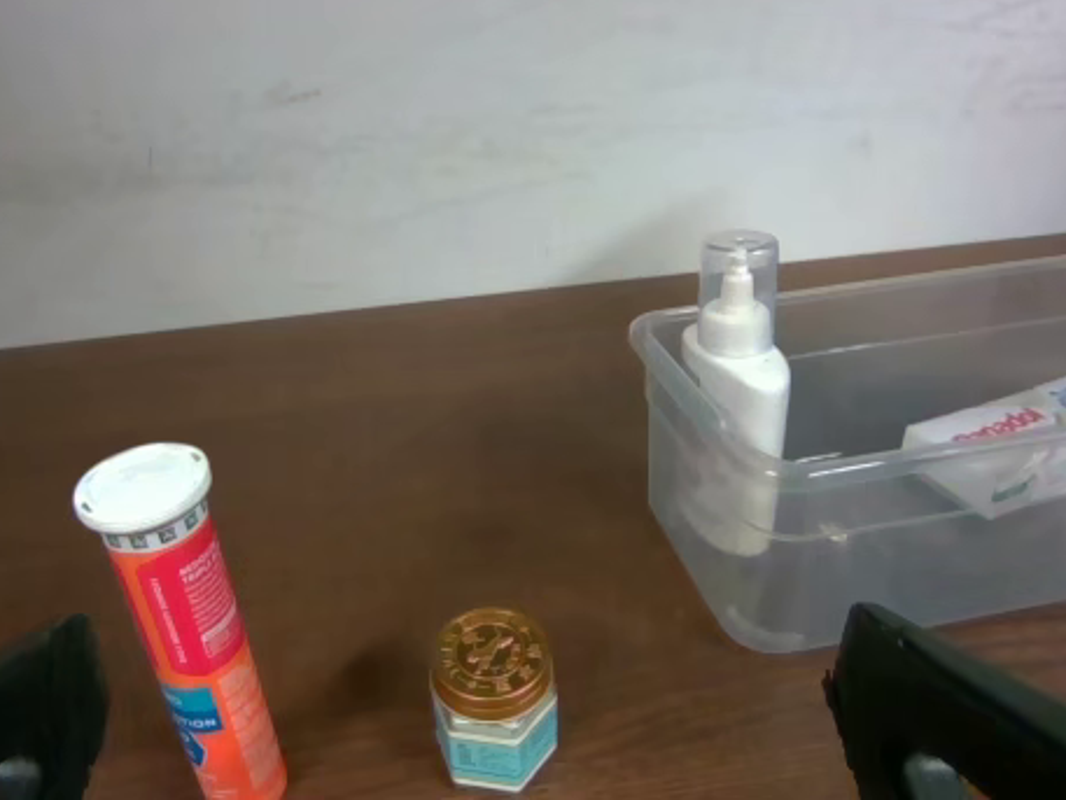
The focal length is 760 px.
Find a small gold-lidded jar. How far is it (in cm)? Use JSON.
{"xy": [491, 656], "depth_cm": 24.4}
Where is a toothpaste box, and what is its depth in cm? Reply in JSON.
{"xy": [1025, 474], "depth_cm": 25.4}
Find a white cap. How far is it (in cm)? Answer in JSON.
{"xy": [143, 486], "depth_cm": 19.6}
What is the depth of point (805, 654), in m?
0.298
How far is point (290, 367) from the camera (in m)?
0.541
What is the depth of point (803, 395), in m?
0.372
